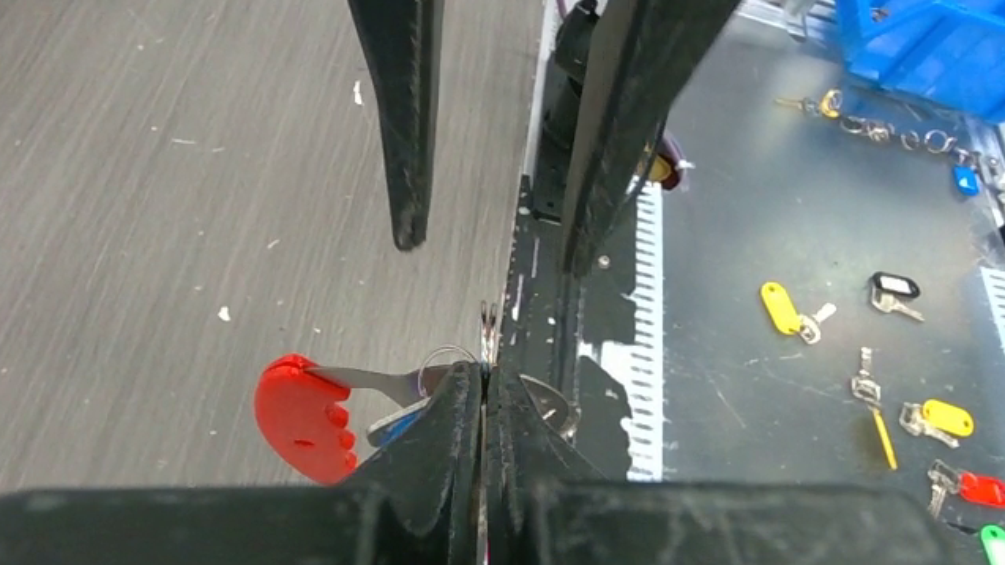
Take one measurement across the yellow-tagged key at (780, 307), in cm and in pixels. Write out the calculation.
Physical span ~ 4.8 cm
Opposite edges: (768, 283), (794, 334)
Span in pixels = sqrt((794 - 768)**2 + (334 - 283)**2) = 57 px
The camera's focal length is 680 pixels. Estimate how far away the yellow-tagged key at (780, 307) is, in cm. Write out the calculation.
Depth = focal length * physical span / span in pixels = 680 * 4.8 / 57 = 57.3 cm
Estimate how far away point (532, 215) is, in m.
0.564
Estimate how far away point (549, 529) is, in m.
0.036
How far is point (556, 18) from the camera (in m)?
0.691
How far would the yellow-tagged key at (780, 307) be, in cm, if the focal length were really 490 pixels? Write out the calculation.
Depth = focal length * physical span / span in pixels = 490 * 4.8 / 57 = 41.3 cm
